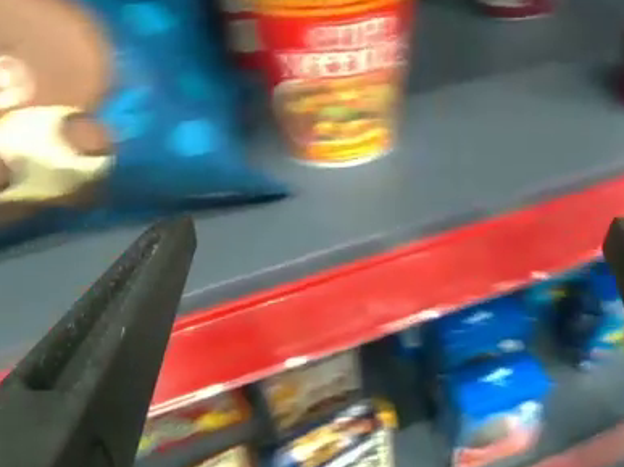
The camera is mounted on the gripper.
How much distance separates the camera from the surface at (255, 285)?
roughly 9.9 in
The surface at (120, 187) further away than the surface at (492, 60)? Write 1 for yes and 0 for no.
0
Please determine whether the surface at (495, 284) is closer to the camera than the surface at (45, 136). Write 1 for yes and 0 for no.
0
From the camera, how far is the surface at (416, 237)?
roughly 10.5 in
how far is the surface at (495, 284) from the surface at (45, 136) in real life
roughly 8.7 in
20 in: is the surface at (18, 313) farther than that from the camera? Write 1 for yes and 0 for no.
0
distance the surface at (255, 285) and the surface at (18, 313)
roughly 4.2 in
